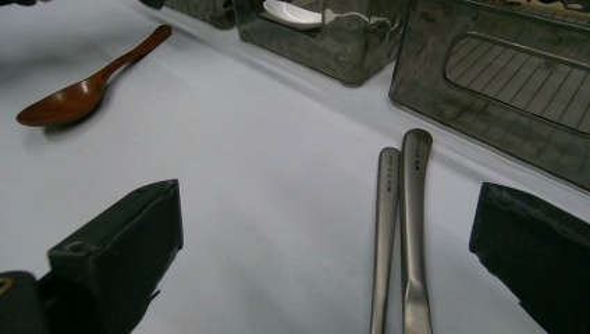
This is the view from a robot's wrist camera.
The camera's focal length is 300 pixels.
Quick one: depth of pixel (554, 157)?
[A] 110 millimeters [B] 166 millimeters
B
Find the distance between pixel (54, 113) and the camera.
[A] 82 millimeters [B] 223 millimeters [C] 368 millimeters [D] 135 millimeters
B
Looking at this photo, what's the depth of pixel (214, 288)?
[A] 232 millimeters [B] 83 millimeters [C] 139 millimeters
C
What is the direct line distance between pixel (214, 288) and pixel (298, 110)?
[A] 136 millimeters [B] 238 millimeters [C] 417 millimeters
A
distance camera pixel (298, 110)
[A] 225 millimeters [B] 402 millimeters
A
